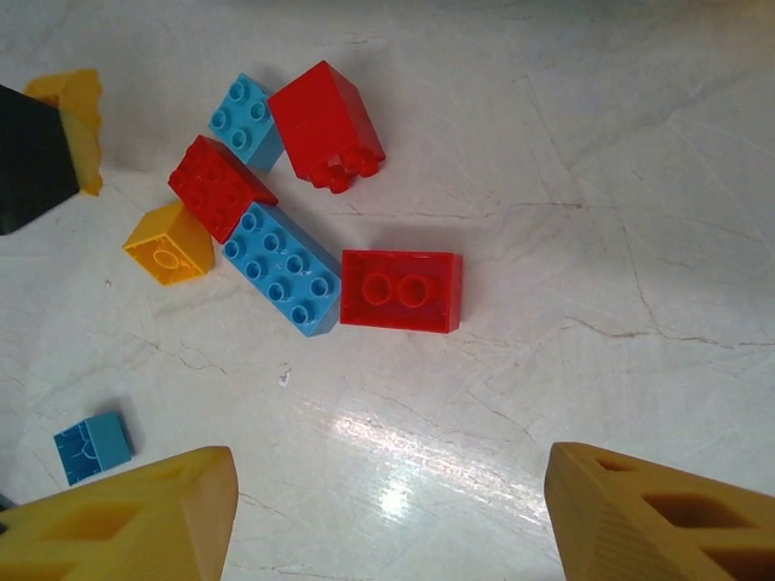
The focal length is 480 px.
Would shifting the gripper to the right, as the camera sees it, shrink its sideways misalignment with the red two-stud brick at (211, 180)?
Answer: no
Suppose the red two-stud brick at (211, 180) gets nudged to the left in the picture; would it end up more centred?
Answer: no
